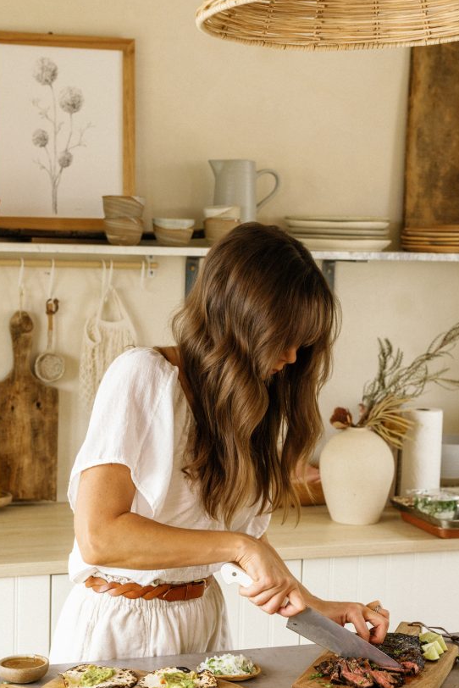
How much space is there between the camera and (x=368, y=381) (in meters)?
3.32

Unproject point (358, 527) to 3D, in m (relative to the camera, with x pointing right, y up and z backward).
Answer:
(0.38, -0.54, -2.92)

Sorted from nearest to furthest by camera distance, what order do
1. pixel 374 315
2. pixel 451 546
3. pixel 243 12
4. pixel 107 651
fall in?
pixel 243 12 → pixel 107 651 → pixel 451 546 → pixel 374 315

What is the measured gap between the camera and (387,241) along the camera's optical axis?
3051mm

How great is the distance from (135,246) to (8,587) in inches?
39.3

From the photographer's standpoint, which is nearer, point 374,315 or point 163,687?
point 163,687

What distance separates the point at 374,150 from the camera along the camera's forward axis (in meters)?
3.27

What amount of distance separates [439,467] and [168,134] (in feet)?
4.43

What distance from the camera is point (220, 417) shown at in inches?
68.3

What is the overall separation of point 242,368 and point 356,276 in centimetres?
168

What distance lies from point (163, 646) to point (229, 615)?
2.87 ft

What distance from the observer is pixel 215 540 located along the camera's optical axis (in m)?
1.63

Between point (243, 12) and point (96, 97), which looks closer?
point (243, 12)

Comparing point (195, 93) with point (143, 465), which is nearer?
point (143, 465)

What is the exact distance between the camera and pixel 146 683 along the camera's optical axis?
152 centimetres

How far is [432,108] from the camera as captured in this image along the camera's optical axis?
10.7 feet

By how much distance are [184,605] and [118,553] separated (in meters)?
0.30

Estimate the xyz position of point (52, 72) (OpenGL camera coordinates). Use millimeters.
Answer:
(-525, 803, -2959)

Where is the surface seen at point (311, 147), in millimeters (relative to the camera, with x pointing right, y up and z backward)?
(264, 635, -3216)

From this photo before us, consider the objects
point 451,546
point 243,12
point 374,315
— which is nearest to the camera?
point 243,12

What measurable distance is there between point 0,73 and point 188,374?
5.13 ft

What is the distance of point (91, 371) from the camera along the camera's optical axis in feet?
10.0

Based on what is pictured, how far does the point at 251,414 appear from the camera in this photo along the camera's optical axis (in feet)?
5.66
